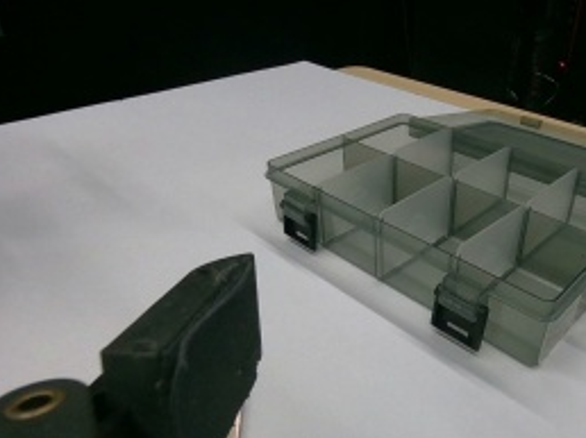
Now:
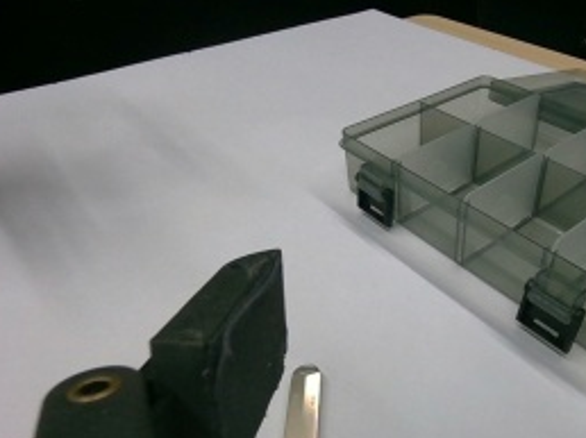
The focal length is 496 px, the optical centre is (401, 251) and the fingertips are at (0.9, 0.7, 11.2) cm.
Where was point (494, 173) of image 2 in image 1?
[406, 195]
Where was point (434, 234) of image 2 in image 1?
[358, 255]
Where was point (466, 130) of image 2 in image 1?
[384, 159]
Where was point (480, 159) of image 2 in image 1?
[399, 186]
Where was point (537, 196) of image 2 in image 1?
[450, 216]
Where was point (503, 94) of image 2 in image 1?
[421, 129]
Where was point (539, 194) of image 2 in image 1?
[452, 214]
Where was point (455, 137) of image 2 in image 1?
[373, 165]
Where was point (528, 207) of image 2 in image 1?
[443, 226]
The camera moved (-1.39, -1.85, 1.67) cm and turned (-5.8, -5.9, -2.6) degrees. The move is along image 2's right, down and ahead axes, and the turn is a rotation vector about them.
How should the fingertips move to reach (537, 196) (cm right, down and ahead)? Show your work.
Match in image 1: (450, 216)
Lens distortion: small
With the camera's turn undone = (450, 216) rotated by (5.8, 5.9, 2.6) degrees = (506, 168)
Shift in x = 506 - 537 = -31 px
Pixels from centre = 506 - 401 = 105 px
Depth = (focal length · move right - pixels from centre · move ahead) / shift = (496 · (-1.39) - 105 · 1.67) / (-31) = (-689.44 - 175.35) / (-31) = -864.79 / (-31) = 27.9 cm
Right of the camera = (x - centre x) · depth / focal length = (537 - 401) · 27.9 / 496 = 7.6 cm
Down from the camera = (y - centre y) · depth / focal length = (196 - 251) · 27.9 / 496 = -3.1 cm
From the fingertips = (right, down, depth) - fingertips = (7.6, -3.1, 27.9) - (0.9, 0.7, 11.2) = (6.7, -3.8, 16.7) cm
Would closing now pinch that exact spot? no
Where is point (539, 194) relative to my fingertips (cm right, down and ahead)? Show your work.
Match in image 1: (452, 214)
Lens distortion: small
With the camera's turn undone = (452, 214) rotated by (5.8, 5.9, 2.6) degrees = (508, 166)
Shift in x = 508 - 539 = -31 px
Pixels from centre = 508 - 401 = 107 px
Depth = (focal length · move right - pixels from centre · move ahead) / shift = (496 · (-1.39) - 107 · 1.67) / (-31) = (-689.44 - 178.69) / (-31) = -868.13 / (-31) = 28.0 cm
Right of the camera = (x - centre x) · depth / focal length = (539 - 401) · 28.0 / 496 = 7.8 cm
Down from the camera = (y - centre y) · depth / focal length = (194 - 251) · 28.0 / 496 = -3.2 cm
From the fingertips = (right, down, depth) - fingertips = (7.8, -3.2, 28.0) - (0.9, 0.7, 11.2) = (6.9, -3.9, 16.8) cm
Would closing now pinch that exact spot? no
